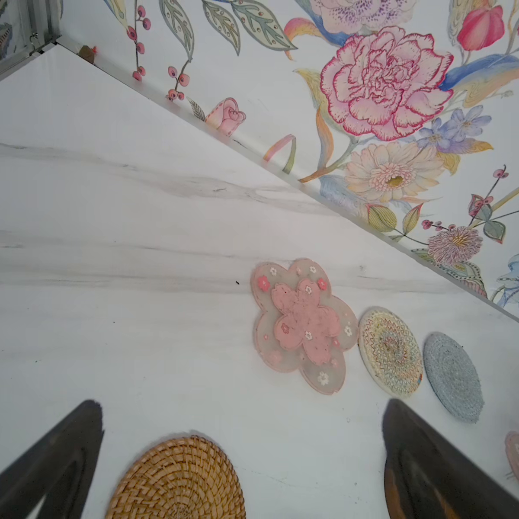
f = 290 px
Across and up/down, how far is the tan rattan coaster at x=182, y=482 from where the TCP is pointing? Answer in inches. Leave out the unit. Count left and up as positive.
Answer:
(1.8, -6.5)
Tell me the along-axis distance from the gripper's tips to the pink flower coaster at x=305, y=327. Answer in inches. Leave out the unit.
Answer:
8.2
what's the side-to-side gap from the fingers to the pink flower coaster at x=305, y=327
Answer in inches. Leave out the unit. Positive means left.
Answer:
-3.1
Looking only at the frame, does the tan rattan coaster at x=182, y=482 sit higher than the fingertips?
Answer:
no
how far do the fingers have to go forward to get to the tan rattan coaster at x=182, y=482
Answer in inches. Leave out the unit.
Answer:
2.7
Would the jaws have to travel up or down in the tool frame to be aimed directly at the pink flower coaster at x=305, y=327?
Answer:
down
